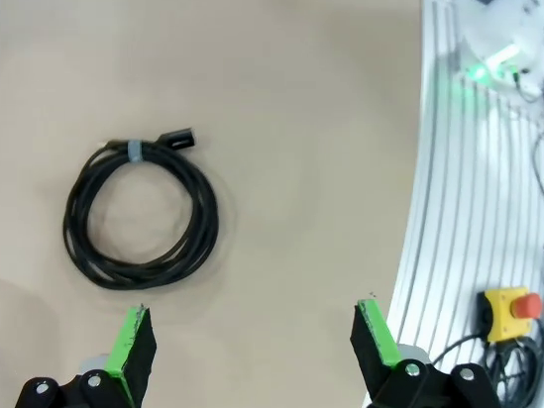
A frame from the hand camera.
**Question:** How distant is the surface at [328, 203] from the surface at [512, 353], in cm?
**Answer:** 45.5 cm.

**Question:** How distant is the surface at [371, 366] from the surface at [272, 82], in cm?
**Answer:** 30.1 cm.

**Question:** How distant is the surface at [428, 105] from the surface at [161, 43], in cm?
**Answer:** 42.8 cm.

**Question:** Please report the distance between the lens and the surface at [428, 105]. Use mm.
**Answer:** 545 mm.

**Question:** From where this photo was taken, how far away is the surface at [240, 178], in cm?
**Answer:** 32.6 cm.

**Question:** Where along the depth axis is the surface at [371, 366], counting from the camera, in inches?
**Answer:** 4.2 in.

